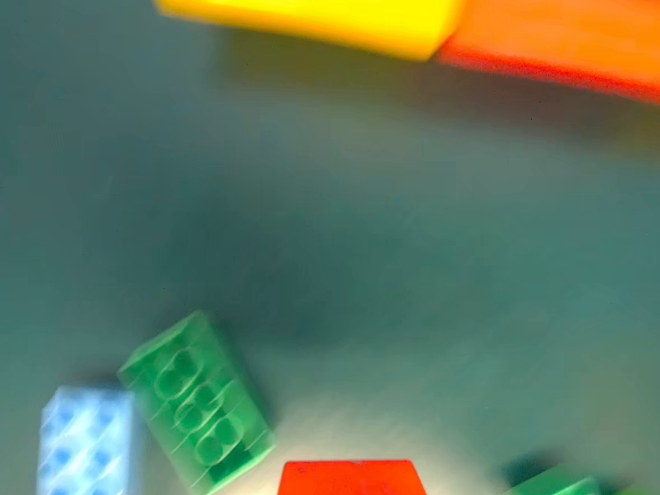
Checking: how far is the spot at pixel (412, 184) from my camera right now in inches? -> Roughly 7.8 inches
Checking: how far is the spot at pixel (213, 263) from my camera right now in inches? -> Roughly 7.4 inches
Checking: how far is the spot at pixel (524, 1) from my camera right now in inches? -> Roughly 6.2 inches
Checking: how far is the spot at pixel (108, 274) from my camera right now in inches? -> Roughly 7.2 inches
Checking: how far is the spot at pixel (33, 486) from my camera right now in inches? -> Roughly 6.6 inches
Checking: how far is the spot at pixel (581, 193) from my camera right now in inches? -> Roughly 8.0 inches
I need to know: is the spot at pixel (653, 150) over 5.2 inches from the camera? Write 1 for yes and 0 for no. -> 1
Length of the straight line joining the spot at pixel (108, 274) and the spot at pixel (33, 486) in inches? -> Roughly 3.9 inches
